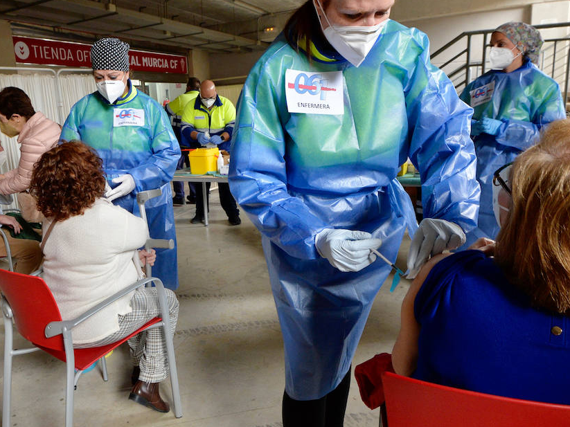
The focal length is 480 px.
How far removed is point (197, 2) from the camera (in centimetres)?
944

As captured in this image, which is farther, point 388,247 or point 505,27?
point 505,27

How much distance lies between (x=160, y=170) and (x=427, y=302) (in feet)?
5.83

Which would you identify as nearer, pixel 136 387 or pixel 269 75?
pixel 269 75

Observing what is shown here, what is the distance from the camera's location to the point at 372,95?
1155mm

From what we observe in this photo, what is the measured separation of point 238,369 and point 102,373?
2.20 ft

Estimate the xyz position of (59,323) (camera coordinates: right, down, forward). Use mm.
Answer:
(-709, 347, 1409)

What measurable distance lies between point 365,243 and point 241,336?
1.81 metres

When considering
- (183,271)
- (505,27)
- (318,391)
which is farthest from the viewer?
(183,271)

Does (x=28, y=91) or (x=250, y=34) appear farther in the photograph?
(x=250, y=34)

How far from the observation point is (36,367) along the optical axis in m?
2.28

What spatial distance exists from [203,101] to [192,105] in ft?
0.51

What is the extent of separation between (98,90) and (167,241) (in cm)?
98

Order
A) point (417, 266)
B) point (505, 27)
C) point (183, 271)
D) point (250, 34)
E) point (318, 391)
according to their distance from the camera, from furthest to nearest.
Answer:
point (250, 34), point (183, 271), point (505, 27), point (318, 391), point (417, 266)

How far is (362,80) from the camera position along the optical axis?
1150 millimetres

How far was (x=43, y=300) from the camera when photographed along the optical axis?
1.38 metres

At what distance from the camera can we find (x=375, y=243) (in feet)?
3.44

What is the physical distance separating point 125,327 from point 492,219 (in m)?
2.18

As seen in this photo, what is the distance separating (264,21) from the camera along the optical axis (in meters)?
11.7

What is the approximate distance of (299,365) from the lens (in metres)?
1.26

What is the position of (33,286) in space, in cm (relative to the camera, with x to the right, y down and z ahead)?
(-76, 22, 134)

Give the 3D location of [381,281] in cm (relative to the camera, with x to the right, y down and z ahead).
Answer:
(25, 18, 132)

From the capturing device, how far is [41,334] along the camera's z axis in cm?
150
